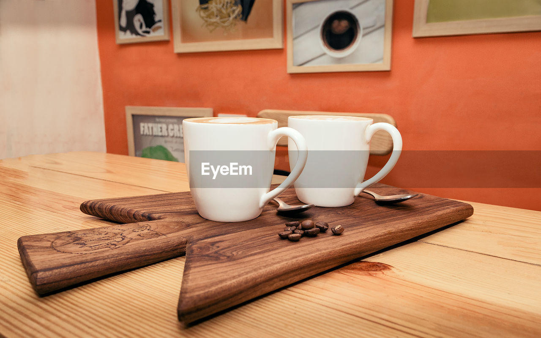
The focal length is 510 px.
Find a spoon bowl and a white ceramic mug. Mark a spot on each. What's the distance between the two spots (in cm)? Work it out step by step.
Spoon bowl: at (290, 208), depth ~ 50.6 cm
White ceramic mug: at (235, 165), depth ~ 46.4 cm
Gap across the image ~ 6.7 cm
Depth gap = 50.6 - 46.4 = 4.2 cm
Straight-line distance = sqrt(gap across the image**2 + depth gap**2) = sqrt(6.7**2 + 4.2**2) = 7.9 cm
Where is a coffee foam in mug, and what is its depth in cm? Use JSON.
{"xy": [231, 121], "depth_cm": 49.9}
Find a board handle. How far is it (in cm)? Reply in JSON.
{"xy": [98, 252], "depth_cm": 41.0}
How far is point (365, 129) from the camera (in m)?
0.528
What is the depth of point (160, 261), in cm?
43.9
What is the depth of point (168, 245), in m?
0.439
